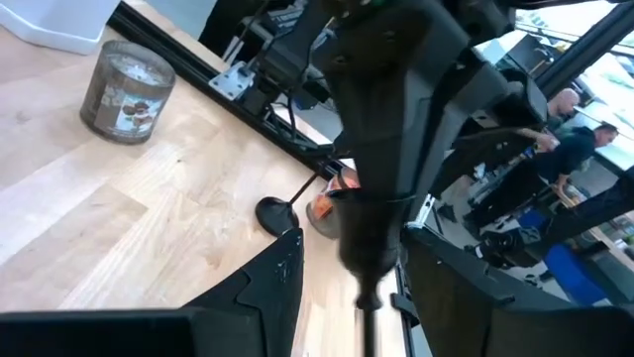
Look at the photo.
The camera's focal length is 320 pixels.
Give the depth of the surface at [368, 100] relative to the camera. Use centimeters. 12.9cm.
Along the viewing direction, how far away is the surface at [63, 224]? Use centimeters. 27.1cm.
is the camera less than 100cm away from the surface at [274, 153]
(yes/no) Yes.
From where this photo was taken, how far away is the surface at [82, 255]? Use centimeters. 26.4cm.
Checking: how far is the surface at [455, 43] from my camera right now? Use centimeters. 11.3cm.
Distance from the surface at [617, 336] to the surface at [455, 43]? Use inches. 4.0in.
